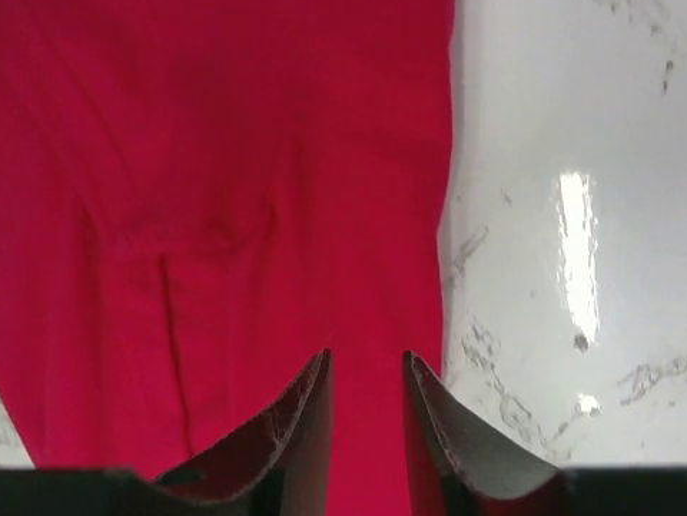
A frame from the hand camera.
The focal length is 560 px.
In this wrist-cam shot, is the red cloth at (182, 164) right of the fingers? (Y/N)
N

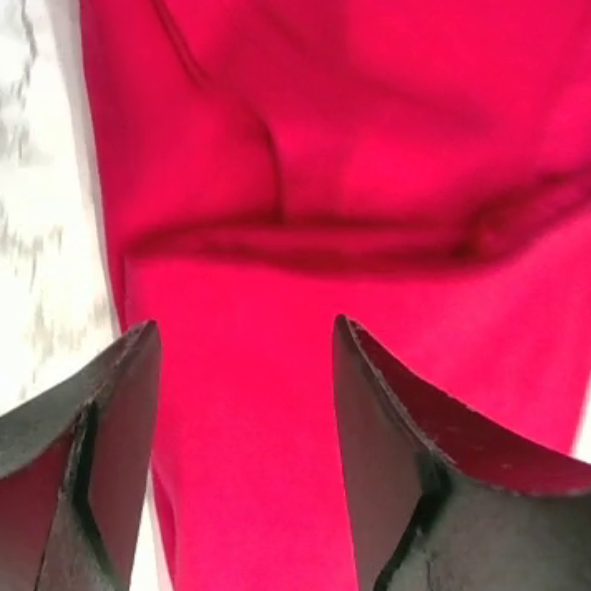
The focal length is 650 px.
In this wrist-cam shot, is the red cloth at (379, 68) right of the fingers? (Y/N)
Y

